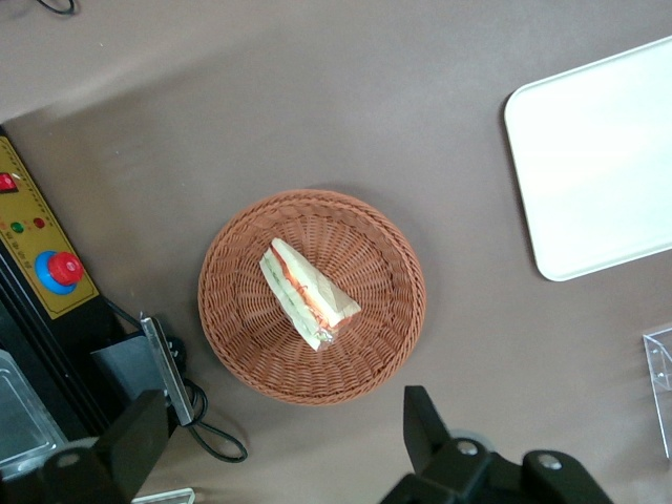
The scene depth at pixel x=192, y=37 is 499 millimeters.
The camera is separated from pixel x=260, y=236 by 542 millimeters.
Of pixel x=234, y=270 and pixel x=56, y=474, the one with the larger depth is pixel x=234, y=270.
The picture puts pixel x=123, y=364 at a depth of 522 millimeters.
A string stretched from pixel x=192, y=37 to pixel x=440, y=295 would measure 465 millimeters.
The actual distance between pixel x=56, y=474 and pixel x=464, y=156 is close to 525 millimeters.
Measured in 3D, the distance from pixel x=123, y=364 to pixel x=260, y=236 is 241 millimeters.
